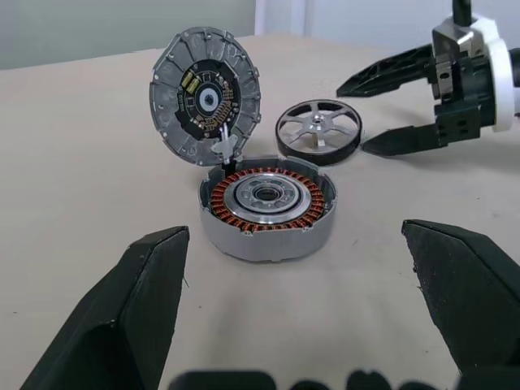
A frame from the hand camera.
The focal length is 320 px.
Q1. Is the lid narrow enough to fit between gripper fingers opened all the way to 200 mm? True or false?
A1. true

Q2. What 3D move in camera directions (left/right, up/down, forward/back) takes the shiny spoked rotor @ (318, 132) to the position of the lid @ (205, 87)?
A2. 86 mm to the left, 12 mm up, 80 mm back

